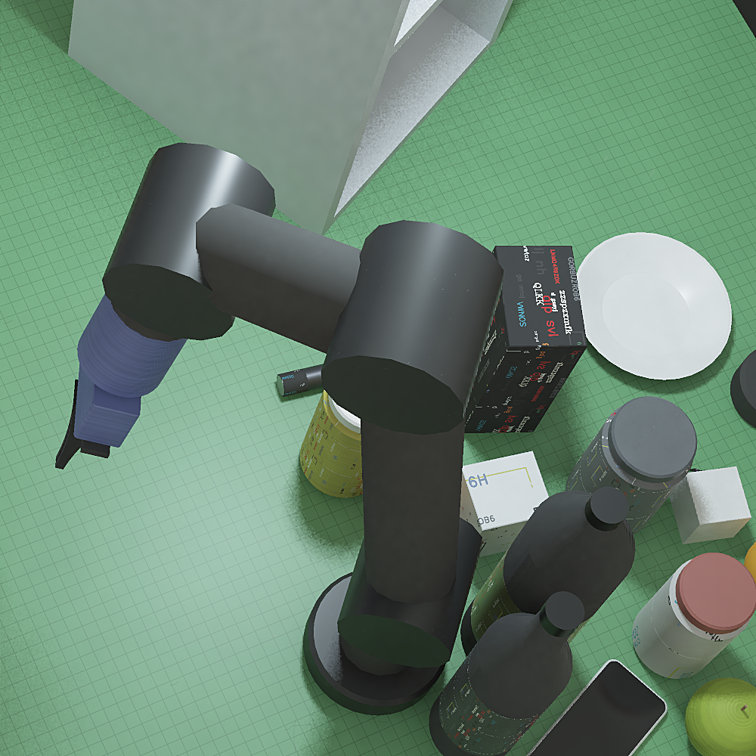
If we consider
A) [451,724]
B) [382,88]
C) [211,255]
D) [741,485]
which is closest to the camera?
[211,255]

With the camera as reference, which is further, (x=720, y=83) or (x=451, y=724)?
(x=720, y=83)

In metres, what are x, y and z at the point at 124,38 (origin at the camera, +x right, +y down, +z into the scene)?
(-0.232, -0.311, 1.994)

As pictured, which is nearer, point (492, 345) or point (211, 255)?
point (211, 255)

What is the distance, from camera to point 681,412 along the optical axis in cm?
187.5

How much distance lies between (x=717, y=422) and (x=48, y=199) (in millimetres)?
657

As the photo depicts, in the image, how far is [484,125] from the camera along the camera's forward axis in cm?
213.7

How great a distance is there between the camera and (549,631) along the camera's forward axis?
5.281ft

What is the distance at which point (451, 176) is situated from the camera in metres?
2.10

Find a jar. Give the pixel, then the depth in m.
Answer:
(639, 456), 1.849 m

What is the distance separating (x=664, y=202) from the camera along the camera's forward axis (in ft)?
7.02

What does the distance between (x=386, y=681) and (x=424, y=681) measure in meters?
0.03

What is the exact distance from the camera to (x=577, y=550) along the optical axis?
5.458 feet

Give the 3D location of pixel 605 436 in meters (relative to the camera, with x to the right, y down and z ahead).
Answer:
(0.195, 0.050, 1.871)

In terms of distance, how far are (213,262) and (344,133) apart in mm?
469

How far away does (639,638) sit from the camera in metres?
1.91

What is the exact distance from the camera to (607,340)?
2048 mm

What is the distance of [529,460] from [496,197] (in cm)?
31.8

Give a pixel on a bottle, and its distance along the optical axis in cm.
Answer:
[507,680], 167.8 cm
